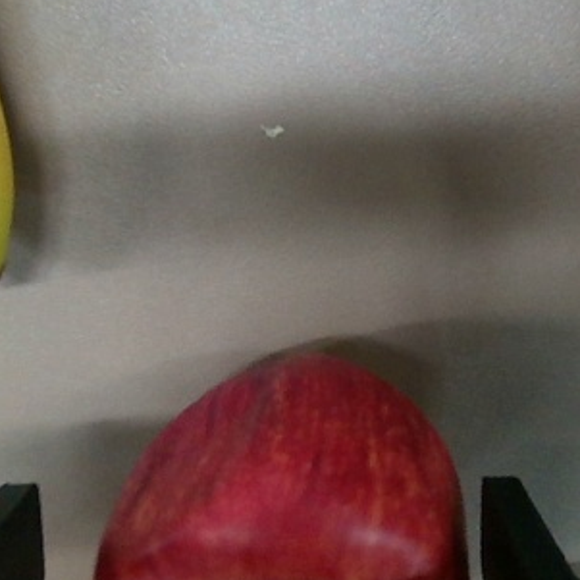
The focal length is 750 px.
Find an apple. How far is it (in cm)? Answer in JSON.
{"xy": [288, 525], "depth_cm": 11.3}
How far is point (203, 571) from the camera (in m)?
0.11
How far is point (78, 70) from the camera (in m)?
0.16
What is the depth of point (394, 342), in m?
0.17
